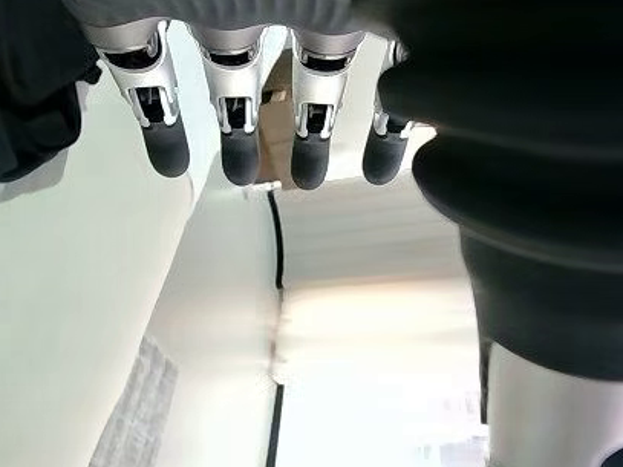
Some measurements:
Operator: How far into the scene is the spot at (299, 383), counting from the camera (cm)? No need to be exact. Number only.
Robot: 212
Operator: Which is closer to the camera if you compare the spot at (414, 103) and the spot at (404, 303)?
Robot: spot at (414, 103)
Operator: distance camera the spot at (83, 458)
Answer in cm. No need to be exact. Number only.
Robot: 44
